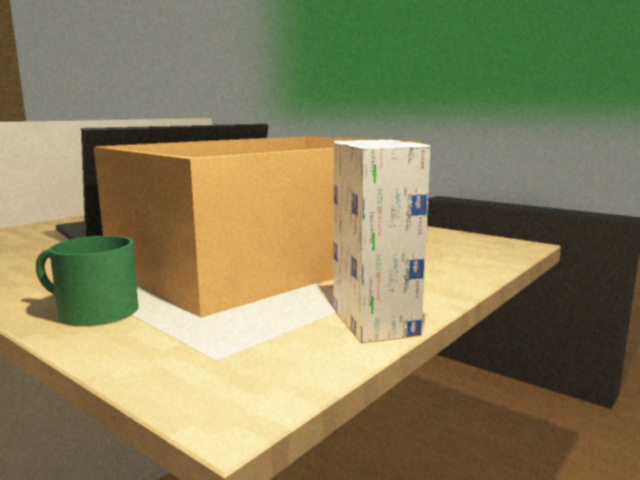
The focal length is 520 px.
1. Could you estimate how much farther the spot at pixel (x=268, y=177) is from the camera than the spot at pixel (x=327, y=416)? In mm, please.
192 mm
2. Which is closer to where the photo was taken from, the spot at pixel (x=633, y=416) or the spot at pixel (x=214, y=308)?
the spot at pixel (x=214, y=308)
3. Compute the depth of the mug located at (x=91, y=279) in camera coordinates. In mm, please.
534 mm
